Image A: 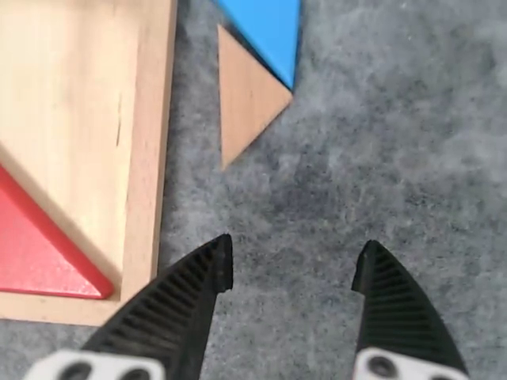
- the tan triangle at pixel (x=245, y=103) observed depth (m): 0.12
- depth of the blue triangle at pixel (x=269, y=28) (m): 0.12
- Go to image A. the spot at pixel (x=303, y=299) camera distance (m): 0.14
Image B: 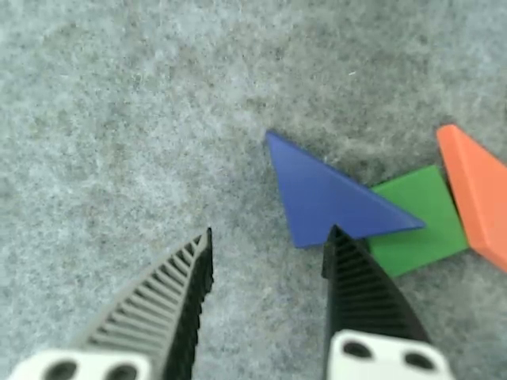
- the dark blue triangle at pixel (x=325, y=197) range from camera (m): 0.14
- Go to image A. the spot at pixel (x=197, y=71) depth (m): 0.13
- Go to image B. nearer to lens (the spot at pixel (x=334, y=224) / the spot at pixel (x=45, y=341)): spot at pixel (x=334, y=224)
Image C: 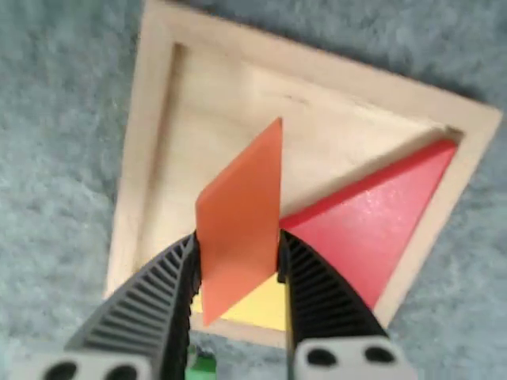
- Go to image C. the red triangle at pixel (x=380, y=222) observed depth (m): 0.14
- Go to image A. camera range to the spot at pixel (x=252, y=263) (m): 0.13
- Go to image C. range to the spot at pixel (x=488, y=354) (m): 0.18
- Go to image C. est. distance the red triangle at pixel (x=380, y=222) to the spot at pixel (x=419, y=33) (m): 0.07
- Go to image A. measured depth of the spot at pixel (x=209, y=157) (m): 0.13
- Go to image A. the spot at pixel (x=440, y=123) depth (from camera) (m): 0.13
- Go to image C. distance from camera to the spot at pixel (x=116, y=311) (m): 0.09
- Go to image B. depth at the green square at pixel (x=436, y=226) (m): 0.14
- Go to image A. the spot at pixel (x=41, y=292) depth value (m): 0.12
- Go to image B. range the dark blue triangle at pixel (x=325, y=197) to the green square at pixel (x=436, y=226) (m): 0.04
